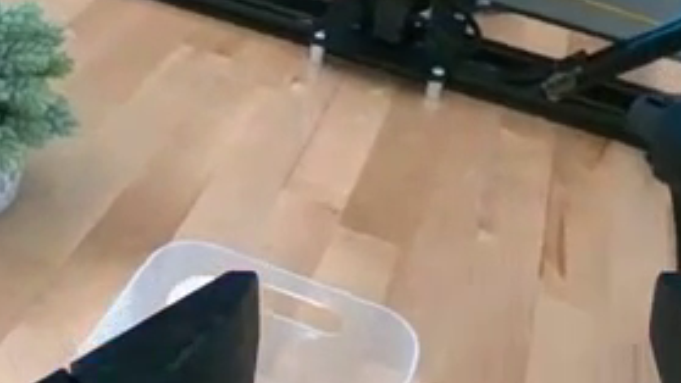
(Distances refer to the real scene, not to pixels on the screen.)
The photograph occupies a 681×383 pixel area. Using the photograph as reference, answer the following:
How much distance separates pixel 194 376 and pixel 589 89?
0.68 metres

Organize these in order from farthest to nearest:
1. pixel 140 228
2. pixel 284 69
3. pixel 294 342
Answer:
pixel 284 69 > pixel 140 228 > pixel 294 342

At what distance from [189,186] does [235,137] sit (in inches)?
2.62

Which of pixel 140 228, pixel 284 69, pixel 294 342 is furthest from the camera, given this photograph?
pixel 284 69

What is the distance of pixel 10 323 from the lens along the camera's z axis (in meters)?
0.45

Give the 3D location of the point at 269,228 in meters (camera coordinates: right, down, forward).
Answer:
(-0.047, 0.024, 0.538)

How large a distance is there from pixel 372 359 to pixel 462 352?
0.189ft

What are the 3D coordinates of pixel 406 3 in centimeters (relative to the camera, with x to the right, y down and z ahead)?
(5.7, -16.1, 66.9)

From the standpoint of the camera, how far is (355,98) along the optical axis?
673mm

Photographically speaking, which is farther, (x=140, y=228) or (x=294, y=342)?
(x=140, y=228)

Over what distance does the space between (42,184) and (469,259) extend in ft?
0.97

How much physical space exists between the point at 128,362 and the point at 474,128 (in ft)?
2.00

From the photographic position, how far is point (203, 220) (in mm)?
534

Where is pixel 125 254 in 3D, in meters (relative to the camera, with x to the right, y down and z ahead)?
(-0.135, 0.040, 0.501)

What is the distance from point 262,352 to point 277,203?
0.13m

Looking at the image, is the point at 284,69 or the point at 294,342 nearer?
the point at 294,342

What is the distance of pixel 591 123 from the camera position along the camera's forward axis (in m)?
0.69

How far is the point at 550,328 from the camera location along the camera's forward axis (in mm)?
512

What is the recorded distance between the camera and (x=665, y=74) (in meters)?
0.78

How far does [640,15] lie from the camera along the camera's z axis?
8.743 feet

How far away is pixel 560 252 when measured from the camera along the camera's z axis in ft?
1.86

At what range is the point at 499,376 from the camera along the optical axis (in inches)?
18.74

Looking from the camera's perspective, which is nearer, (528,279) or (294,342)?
(294,342)
